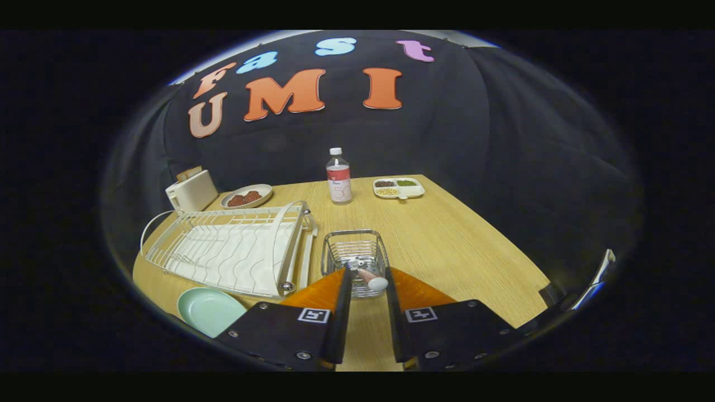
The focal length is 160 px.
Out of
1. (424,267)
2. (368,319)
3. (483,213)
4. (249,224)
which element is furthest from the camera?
(483,213)

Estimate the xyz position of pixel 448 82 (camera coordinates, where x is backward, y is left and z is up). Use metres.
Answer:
(-0.502, -0.419, 0.594)

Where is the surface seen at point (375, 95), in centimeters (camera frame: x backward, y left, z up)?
(-52.9, -6.9, 45.6)

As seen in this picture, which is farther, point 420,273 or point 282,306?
point 420,273

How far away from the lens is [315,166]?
0.612 m

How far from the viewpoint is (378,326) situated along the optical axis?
16.2 cm

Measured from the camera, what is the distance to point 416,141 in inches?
24.67

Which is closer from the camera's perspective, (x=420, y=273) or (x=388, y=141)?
(x=420, y=273)

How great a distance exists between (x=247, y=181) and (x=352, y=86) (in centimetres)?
59.7

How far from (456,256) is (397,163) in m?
0.496

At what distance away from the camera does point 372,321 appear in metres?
0.168

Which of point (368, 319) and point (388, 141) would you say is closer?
point (368, 319)

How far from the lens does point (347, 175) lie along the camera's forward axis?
427mm

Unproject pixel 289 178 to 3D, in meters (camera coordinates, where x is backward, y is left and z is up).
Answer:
(-0.613, 0.282, 0.125)

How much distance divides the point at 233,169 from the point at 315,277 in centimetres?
65.0

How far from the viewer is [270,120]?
1.659 ft

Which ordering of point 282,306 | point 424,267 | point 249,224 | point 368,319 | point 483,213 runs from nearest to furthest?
point 282,306 → point 368,319 → point 424,267 → point 249,224 → point 483,213

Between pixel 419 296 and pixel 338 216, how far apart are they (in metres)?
0.323

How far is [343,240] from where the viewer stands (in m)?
0.314

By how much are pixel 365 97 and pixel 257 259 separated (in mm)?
646

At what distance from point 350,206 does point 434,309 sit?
0.375 meters

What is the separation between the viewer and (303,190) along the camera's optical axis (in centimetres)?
53.3

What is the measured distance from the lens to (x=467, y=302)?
0.220ft
